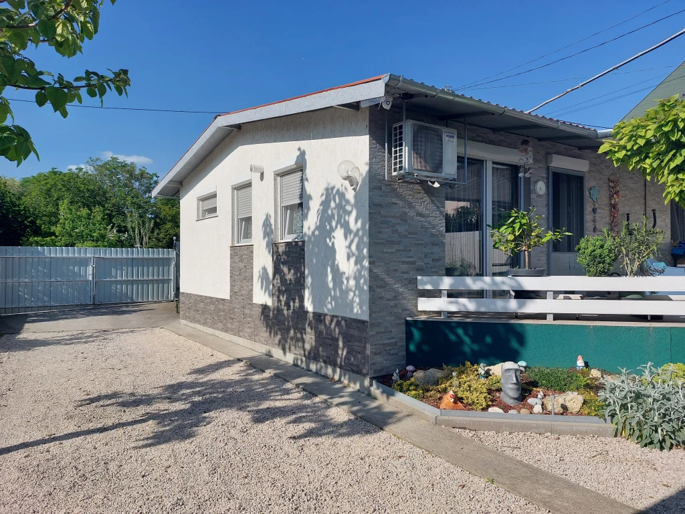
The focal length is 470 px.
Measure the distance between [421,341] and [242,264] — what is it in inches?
191

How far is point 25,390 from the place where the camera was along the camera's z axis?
694 cm

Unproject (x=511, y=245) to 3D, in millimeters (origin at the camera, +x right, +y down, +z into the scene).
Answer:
(2605, -170, 7195)

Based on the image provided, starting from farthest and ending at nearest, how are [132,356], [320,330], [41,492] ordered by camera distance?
[132,356] → [320,330] → [41,492]

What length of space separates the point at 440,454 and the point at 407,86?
4133 mm

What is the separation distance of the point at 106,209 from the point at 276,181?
31.6m

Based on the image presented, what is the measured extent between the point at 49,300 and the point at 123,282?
2.47 metres

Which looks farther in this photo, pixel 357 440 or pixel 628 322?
pixel 628 322

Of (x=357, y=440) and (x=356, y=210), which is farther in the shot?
(x=356, y=210)

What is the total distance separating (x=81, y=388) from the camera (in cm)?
700

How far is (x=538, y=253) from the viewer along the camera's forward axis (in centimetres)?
862

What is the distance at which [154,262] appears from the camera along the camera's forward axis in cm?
1870

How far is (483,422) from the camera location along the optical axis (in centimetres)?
504

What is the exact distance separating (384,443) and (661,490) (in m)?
2.36

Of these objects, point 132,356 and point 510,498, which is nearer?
point 510,498

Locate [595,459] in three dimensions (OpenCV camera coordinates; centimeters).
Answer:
(232, 185, 427)

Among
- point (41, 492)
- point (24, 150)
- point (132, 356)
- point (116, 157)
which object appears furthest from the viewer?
point (116, 157)

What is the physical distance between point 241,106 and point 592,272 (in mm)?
7111

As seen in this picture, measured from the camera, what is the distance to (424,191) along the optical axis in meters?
6.94

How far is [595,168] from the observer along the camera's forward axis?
9.67 meters

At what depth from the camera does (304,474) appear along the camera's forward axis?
13.5ft

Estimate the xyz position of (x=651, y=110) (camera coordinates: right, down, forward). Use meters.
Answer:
(3.95, -1.87, 5.96)

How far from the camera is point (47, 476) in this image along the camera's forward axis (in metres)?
4.14
